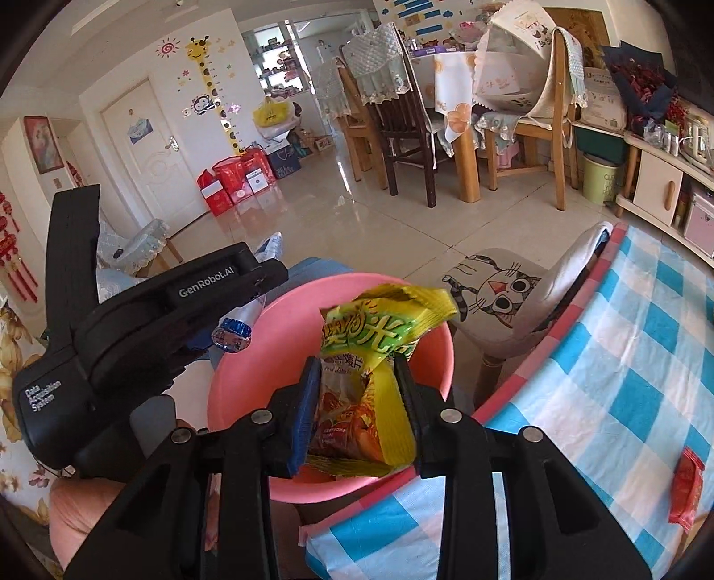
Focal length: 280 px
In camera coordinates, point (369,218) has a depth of 149.7 cm.
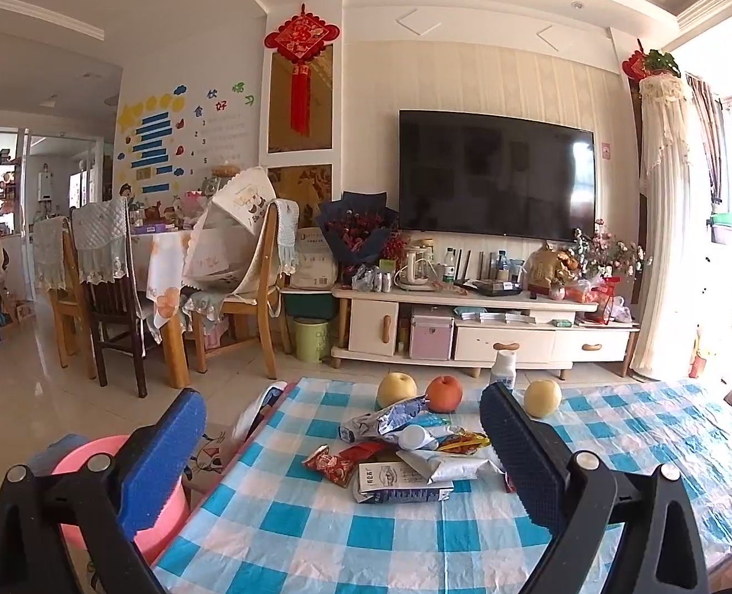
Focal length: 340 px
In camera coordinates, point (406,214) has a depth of 194.6 cm.
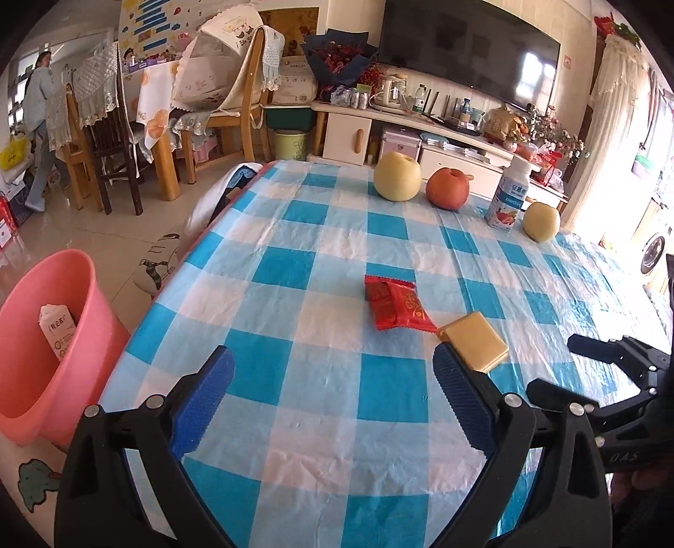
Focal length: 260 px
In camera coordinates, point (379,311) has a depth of 22.1 cm.
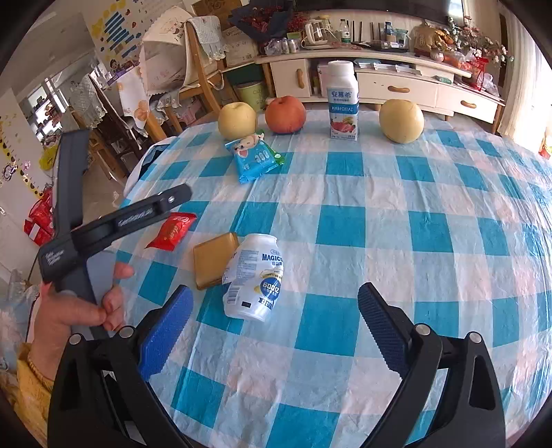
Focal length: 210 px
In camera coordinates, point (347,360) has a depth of 16.0 cm.
